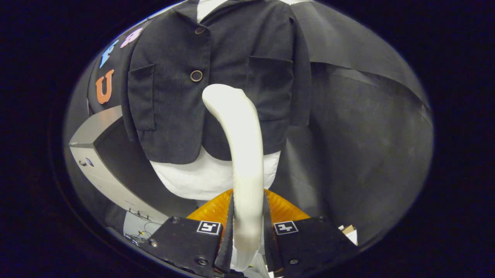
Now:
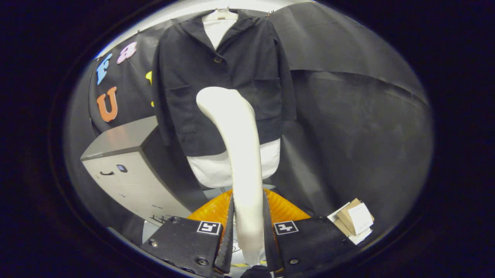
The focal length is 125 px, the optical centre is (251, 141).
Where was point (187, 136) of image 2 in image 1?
[145, 134]
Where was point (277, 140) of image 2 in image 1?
[277, 152]
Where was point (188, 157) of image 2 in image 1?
[151, 161]
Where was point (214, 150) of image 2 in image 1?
[180, 157]
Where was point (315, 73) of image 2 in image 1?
[340, 70]
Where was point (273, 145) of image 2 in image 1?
[267, 161]
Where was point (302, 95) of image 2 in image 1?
[319, 95]
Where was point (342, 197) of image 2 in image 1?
[336, 221]
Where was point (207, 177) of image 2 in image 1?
[175, 187]
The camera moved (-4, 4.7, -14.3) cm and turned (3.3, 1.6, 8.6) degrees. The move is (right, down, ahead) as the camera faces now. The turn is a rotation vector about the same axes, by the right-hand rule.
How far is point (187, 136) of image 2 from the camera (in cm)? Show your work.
Match in image 1: (145, 134)
Lens distortion: too large to triangulate
Depth ≈ 33.1 cm
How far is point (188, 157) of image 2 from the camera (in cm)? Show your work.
Match in image 1: (151, 161)
Lens distortion: too large to triangulate
Depth ≈ 36.6 cm
